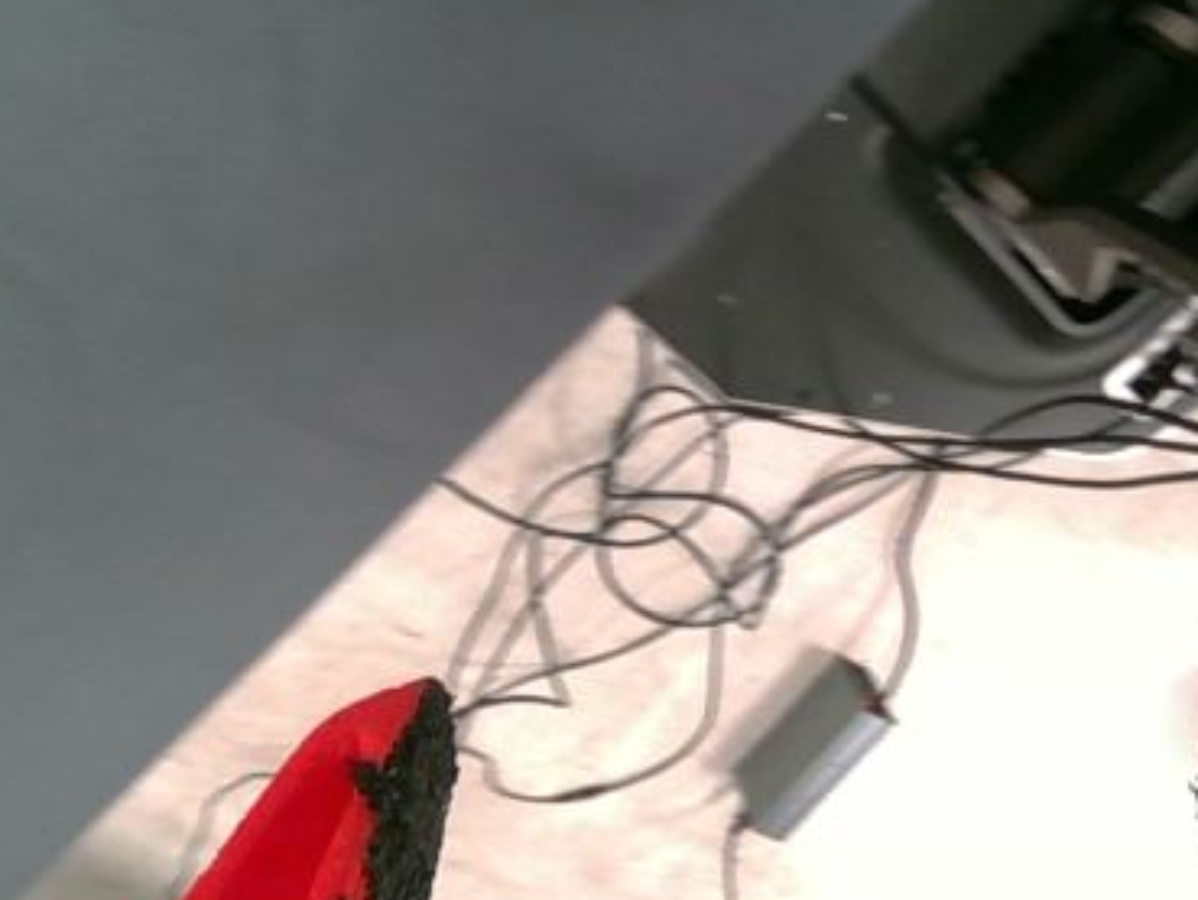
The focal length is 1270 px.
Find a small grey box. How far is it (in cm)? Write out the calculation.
Position in the image: (839, 719)
Opposite edges: (746, 816), (871, 679)
Apparent size = sqrt((871 - 746)^2 + (816 - 679)^2) = 185 px
True size: about 22.3 cm
Depth = focal length * true size / apparent size = 1270 * 22.3 / 185 = 153.1 cm
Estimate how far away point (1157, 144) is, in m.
0.751
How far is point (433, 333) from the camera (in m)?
0.208
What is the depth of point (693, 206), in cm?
20.7
